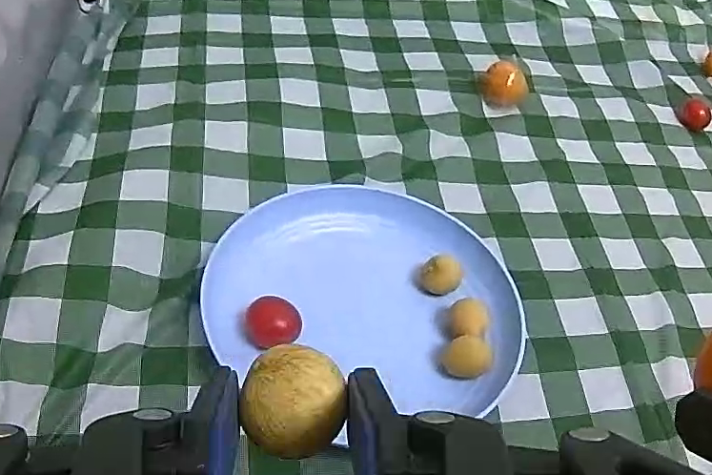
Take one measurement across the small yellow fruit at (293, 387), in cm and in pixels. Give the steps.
Physical size ≈ 2.2 cm
Edge pixels: (293, 344), (293, 457)
Apparent size = 457 - 344 = 113 px
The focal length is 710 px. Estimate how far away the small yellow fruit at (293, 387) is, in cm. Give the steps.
Distance = focal length * physical size / apparent size = 710 * 2.2 / 113 = 13.8 cm
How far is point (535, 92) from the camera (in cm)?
61.5
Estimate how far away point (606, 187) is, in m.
0.537
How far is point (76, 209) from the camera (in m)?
0.457
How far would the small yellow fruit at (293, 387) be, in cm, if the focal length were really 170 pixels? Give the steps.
Distance = focal length * physical size / apparent size = 170 * 2.2 / 113 = 3.3 cm
